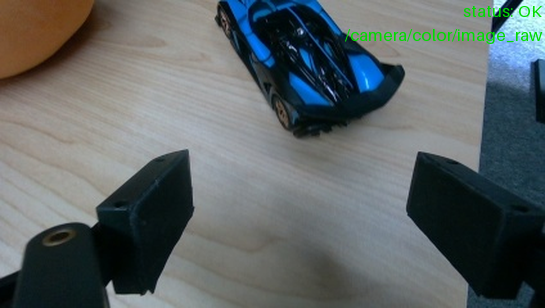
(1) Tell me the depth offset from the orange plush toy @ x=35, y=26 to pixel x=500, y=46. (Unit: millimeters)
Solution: 914 mm.
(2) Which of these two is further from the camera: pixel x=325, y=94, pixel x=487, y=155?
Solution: I think pixel x=487, y=155.
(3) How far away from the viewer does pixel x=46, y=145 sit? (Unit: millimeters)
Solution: Around 165 mm.
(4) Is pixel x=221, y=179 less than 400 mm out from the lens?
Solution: yes
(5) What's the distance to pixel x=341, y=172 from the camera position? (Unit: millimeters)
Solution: 159 mm from the camera.
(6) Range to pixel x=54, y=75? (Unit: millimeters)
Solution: That's 191 mm.
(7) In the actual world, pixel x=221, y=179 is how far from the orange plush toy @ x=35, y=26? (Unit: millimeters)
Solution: Around 138 mm.
